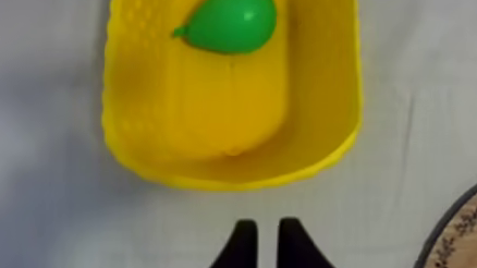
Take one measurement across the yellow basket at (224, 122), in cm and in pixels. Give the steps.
Actual size ≈ 18.8 cm
Edges: (106, 68), (359, 68)
Size in the image = 359 − 106 = 253 px
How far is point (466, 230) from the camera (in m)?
0.402
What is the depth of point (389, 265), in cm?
40.9
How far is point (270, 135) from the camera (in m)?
0.404
